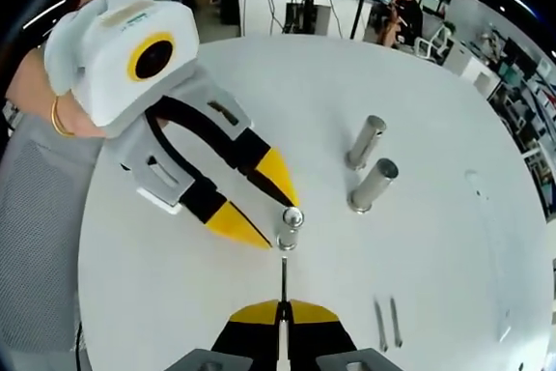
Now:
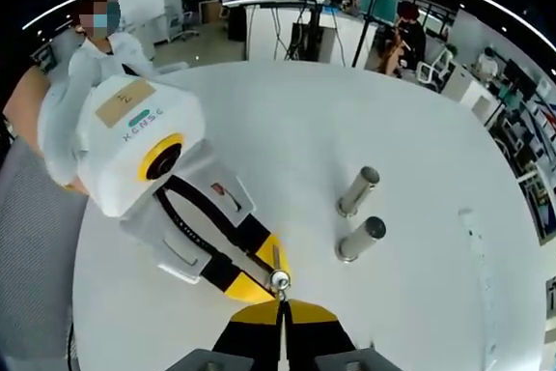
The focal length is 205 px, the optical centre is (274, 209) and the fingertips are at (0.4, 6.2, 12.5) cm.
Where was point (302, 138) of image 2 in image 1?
[305, 100]
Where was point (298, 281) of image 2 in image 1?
[311, 232]
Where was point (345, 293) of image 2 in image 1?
[359, 245]
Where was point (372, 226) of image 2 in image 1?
[385, 167]
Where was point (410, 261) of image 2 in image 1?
[423, 214]
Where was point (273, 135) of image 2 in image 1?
[276, 98]
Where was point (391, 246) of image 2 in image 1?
[402, 199]
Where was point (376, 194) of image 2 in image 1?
[384, 150]
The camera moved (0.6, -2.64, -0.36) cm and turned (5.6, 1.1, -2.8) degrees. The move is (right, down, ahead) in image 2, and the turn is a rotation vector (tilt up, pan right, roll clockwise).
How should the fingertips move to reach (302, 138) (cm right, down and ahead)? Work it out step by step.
Same point in image 1: (305, 100)
Lens distortion: too large to triangulate
Depth by eye ~ 26.9 cm
Right of the camera ~ 3.9 cm
Down from the camera ~ -9.7 cm
From the fingertips = (right, down, depth) - fingertips = (3.9, -9.7, 26.9) - (0.4, 6.2, 12.5) = (3.5, -15.9, 14.4) cm
Between the fingers? no
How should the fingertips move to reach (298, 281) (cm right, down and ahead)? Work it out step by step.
Same point in image 1: (311, 232)
Lens distortion: too large to triangulate
Depth by eye ~ 18.3 cm
Right of the camera ~ 2.3 cm
Down from the camera ~ 6.8 cm
From the fingertips = (right, down, depth) - fingertips = (2.3, 6.8, 18.3) - (0.4, 6.2, 12.5) = (1.9, 0.6, 5.8) cm
Between the fingers? no
